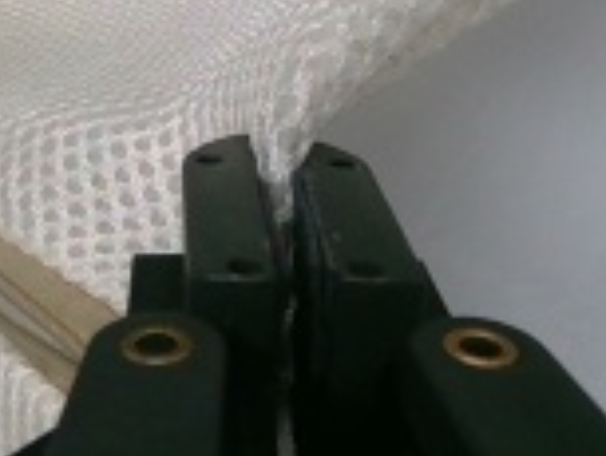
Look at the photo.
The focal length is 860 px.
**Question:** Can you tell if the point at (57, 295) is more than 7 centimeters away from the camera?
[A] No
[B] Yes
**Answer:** B

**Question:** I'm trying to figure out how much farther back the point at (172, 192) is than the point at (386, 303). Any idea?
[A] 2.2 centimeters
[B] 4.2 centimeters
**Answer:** B

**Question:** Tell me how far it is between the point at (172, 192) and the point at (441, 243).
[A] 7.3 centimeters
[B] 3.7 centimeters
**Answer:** A

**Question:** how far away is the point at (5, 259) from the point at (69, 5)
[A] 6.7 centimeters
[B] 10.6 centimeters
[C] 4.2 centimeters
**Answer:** B

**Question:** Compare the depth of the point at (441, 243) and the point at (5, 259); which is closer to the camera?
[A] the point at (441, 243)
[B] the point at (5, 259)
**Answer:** B

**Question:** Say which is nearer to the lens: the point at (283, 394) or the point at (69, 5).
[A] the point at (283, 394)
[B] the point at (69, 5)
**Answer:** A

